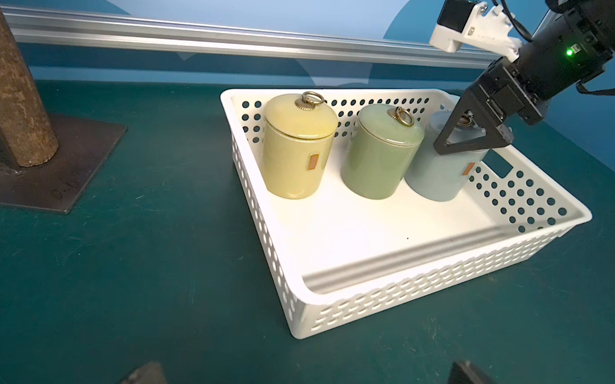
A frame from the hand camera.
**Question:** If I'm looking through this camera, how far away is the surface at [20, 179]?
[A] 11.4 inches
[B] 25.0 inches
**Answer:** [A] 11.4 inches

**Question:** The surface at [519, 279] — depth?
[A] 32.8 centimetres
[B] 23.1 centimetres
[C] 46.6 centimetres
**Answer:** [A] 32.8 centimetres

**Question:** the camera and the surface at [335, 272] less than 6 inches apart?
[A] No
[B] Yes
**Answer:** [A] No

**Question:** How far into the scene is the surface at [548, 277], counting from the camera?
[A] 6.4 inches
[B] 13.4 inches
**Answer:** [B] 13.4 inches

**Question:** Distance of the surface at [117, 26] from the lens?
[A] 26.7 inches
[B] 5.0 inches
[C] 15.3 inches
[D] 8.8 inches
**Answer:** [C] 15.3 inches

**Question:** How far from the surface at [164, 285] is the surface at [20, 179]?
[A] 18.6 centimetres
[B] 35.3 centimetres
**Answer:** [A] 18.6 centimetres

